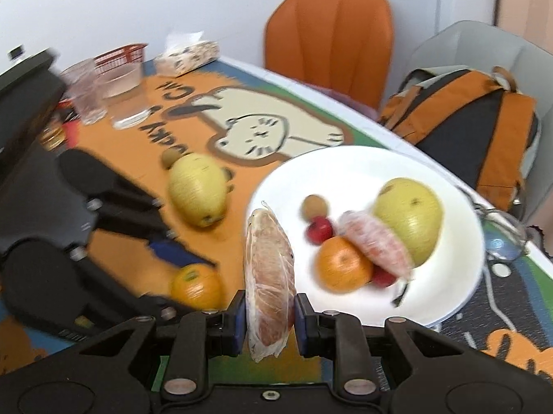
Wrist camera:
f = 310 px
longest extent of the pomelo wedge ... 0.072 meters
the red basket at pixel (120, 54)–the pomelo wedge at pixel (269, 278) distance ... 0.796 meters
range to the pomelo wedge ... 0.135 meters
camera-to-tissue pack distance ... 0.631 meters
